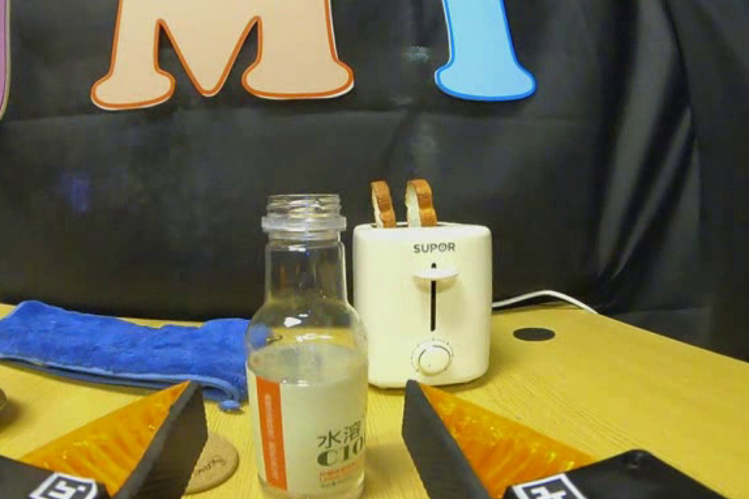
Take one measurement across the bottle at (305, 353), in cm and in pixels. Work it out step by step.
Actual size: about 6.0 cm
Edges: (247, 353), (366, 353)
Size in the image = 366 - 247 = 119 px
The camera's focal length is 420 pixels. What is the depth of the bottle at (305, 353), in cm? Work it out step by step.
Distance = focal length * actual size / size in the image = 420 * 6.0 / 119 = 21.2 cm
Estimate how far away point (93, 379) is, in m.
0.359
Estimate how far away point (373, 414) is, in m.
0.329
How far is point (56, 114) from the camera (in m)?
0.562
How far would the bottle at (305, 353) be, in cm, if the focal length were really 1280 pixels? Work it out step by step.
Distance = focal length * actual size / size in the image = 1280 * 6.0 / 119 = 64.5 cm
